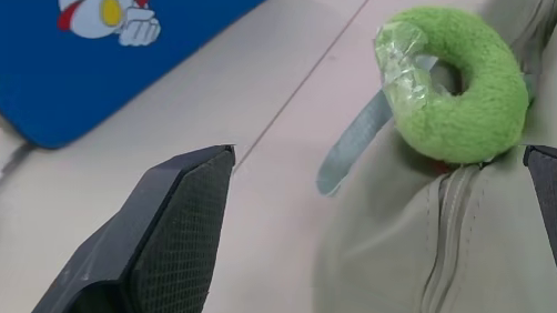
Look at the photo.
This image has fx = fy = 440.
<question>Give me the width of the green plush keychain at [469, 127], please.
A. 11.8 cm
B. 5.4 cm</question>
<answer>B.</answer>
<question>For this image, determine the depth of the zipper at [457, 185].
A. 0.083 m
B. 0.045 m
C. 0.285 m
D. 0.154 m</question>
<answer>D.</answer>
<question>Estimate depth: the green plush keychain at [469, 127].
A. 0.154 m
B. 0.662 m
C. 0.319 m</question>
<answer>A.</answer>
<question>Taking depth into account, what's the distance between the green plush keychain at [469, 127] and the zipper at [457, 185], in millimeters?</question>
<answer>21 mm.</answer>
